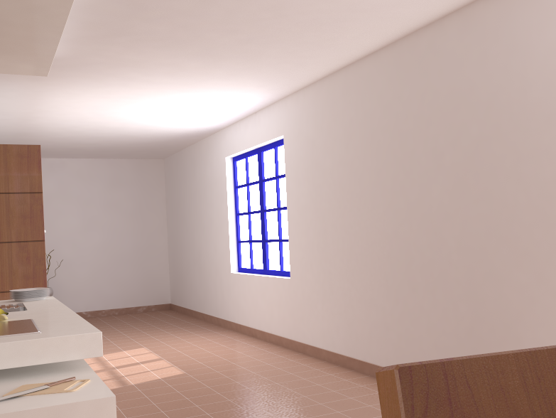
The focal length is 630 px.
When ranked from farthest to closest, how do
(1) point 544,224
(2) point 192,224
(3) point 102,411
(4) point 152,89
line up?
(2) point 192,224
(4) point 152,89
(1) point 544,224
(3) point 102,411

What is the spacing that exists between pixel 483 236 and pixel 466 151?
1.78 ft

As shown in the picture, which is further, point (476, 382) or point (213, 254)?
point (213, 254)

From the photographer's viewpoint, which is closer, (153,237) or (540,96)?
(540,96)

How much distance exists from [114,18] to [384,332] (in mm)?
2885

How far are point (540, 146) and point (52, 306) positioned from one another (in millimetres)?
2905

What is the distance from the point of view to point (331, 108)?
5404 millimetres

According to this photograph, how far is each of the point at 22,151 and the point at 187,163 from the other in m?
4.13

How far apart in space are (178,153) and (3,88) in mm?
4406

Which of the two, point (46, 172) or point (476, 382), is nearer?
point (476, 382)

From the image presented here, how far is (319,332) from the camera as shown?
5726 millimetres

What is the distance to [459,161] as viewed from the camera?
3939mm

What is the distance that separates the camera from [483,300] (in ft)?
12.3

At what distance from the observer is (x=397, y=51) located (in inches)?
178

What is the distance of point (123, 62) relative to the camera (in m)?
4.80

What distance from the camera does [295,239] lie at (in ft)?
20.1

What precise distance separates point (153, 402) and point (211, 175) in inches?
169

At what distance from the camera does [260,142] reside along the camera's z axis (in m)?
6.86

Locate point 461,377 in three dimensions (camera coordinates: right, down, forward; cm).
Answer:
(13, 12, 44)

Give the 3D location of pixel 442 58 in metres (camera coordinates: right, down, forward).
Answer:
(1.06, -0.97, 4.07)

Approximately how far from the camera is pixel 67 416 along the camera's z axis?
6.71 ft

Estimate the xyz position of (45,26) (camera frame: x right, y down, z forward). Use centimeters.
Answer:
(-128, -100, 356)

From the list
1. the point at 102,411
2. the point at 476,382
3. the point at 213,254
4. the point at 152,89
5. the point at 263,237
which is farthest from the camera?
the point at 213,254
